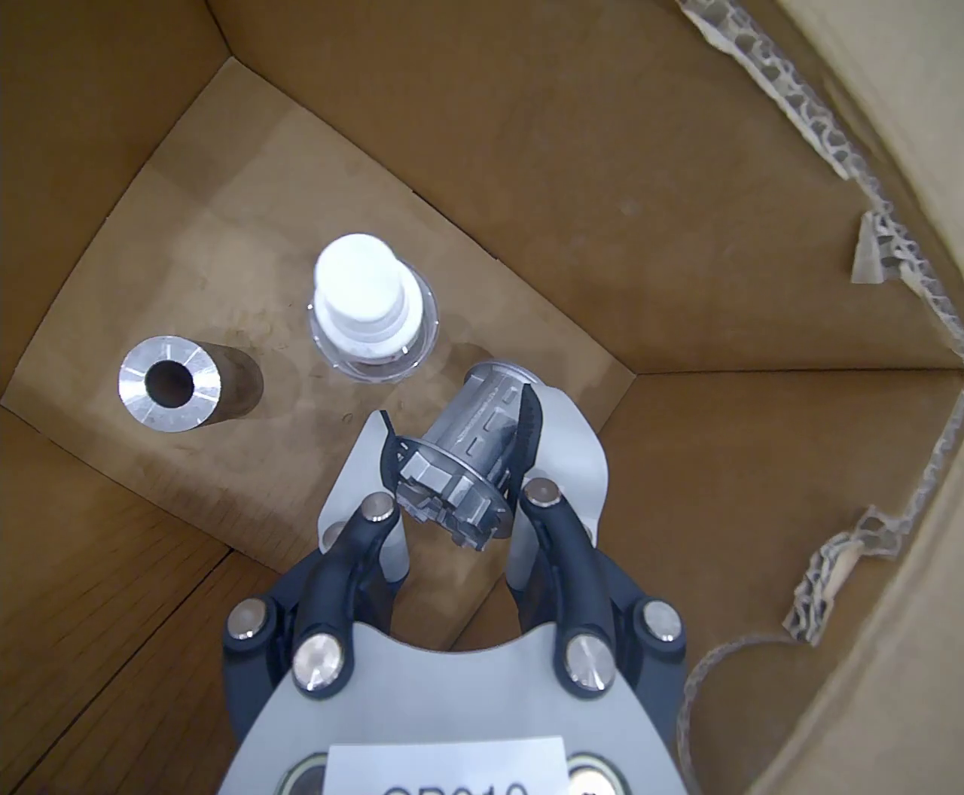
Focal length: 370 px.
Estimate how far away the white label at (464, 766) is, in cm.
5.6
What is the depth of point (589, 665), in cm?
6.2
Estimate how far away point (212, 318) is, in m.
0.196
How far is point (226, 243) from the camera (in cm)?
19.5
